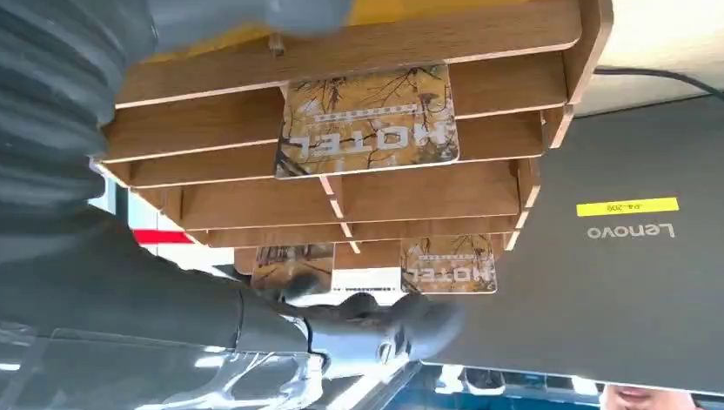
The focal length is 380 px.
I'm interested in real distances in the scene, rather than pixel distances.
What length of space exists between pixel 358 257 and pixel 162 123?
5.72 inches

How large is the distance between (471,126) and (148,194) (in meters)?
0.173

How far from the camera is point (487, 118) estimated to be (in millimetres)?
168

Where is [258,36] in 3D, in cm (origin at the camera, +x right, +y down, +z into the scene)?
(-3.6, -5.8, 12.9)

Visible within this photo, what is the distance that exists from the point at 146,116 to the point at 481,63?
145 mm

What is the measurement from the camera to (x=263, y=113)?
0.158m

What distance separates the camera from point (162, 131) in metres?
0.165

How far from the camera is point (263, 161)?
18.1 centimetres

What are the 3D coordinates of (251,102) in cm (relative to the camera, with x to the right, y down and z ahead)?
(-4.7, -4.4, 16.1)

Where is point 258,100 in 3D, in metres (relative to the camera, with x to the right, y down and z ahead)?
(-0.044, -0.045, 0.160)

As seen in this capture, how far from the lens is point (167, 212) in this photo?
0.220 meters

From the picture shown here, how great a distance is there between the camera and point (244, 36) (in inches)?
5.04

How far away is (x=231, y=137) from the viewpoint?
15.8cm

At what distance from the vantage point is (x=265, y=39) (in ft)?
0.422

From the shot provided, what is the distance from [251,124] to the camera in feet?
0.518
